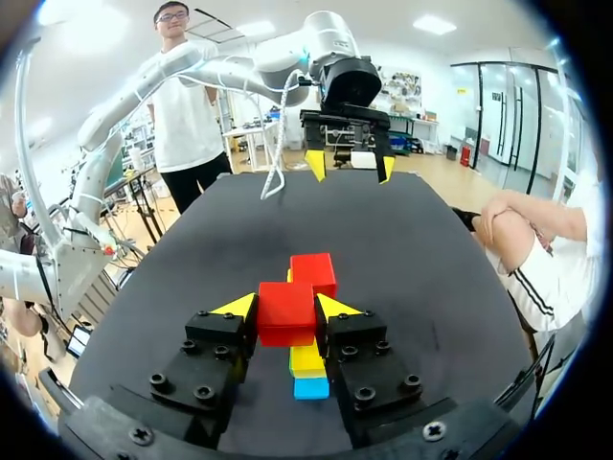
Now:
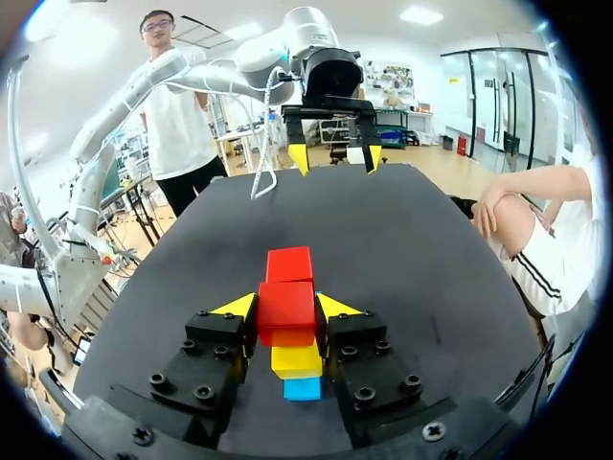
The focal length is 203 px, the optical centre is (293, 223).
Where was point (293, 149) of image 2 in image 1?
[311, 155]
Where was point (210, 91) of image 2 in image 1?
[223, 87]
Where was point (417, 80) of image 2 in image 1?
[425, 88]
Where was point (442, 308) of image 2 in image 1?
[442, 316]
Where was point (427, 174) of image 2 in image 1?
[430, 183]
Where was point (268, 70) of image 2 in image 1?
[286, 72]
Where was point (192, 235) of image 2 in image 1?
[199, 231]
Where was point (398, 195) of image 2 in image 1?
[404, 205]
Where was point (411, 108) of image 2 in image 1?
[417, 116]
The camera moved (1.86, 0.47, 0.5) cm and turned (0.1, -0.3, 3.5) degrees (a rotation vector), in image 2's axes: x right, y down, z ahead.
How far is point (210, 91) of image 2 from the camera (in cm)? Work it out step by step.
Match in image 1: (223, 87)
Lens distortion: too large to triangulate
Estimated depth: about 44.7 cm
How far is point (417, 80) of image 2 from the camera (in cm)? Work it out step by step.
Match in image 1: (425, 88)
Lens distortion: too large to triangulate
Estimated depth: about 295.4 cm
